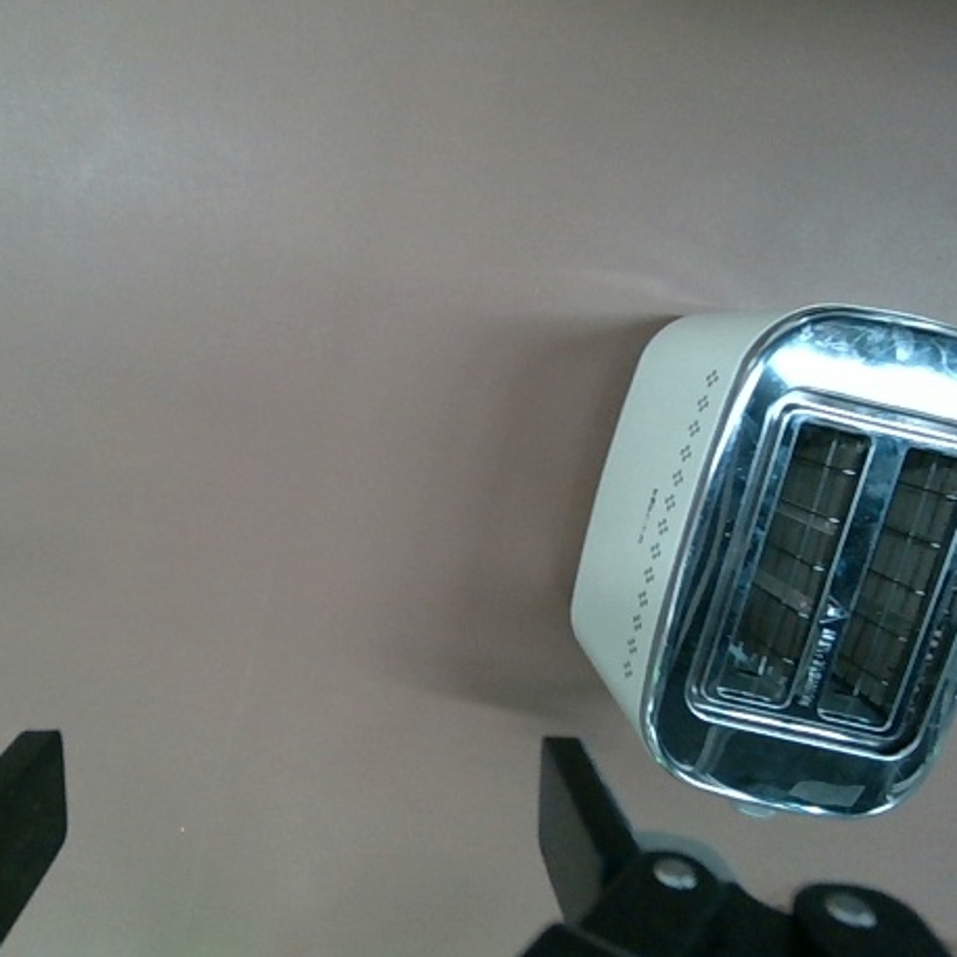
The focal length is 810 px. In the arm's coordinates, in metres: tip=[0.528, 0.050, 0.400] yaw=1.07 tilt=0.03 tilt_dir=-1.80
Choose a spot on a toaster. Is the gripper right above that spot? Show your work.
Toaster: at (801, 540)
Going straight down, the gripper lands at: (359, 473)
Error right in the picture ~ 0.225 m
Error up in the picture ~ -0.014 m
Picture right, in the arm's axes = (cos(yaw), sin(yaw)) = (cos(1.07), sin(1.07)) = (0.480, 0.877)
Picture up, in the arm's axes = (-sin(yaw), cos(yaw)) = (-0.877, 0.480)
Move = error right * picture right + error up * picture up = 0.225 * (0.480, 0.877) + (-0.014) * (-0.877, 0.480) = (0.120, 0.191) m
Target = tip + move = (0.528, 0.050) + (0.120, 0.191) = (0.648, 0.241) m
Length of the move = sqrt(0.120**2 + 0.191**2) = 0.226 m
Lined up (within 0.02 m)? 0.226 >= 0.02, so no
